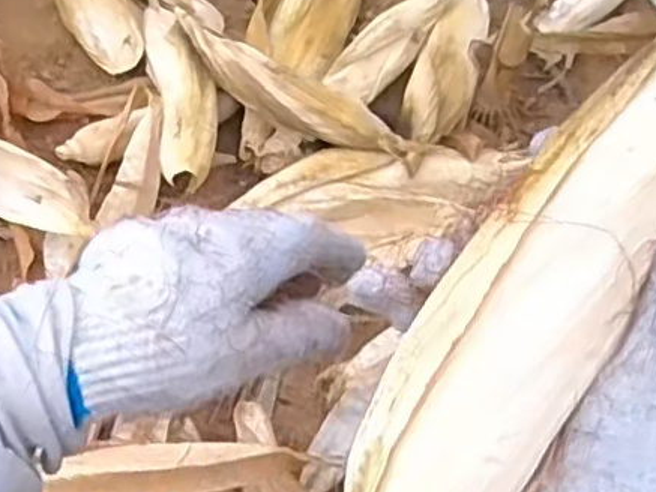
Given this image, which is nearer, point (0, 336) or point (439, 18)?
point (0, 336)

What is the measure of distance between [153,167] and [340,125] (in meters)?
0.194

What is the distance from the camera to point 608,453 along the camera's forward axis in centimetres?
29.8

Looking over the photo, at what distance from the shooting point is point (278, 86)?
85.7 centimetres

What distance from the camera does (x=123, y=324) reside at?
0.321 meters

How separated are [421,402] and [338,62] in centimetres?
66.9

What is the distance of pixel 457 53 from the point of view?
0.896 metres

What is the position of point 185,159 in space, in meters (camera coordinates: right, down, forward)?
(-0.143, -0.086, 0.826)

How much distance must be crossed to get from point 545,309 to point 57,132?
28.36 inches

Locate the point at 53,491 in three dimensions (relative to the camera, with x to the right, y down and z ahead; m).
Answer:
(-0.238, 0.211, 0.729)

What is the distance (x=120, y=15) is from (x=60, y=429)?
28.37 inches

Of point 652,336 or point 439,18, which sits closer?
point 652,336

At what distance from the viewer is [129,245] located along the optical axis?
0.350 metres

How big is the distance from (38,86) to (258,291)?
61.3cm

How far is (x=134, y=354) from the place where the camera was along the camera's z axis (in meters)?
0.320

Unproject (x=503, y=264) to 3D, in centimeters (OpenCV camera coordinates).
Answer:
(6.0, 0.6, 30.0)

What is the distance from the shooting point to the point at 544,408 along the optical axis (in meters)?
0.300

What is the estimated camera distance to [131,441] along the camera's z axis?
77.9cm

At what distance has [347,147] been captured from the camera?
0.866 meters

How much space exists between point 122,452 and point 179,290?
1.554 feet
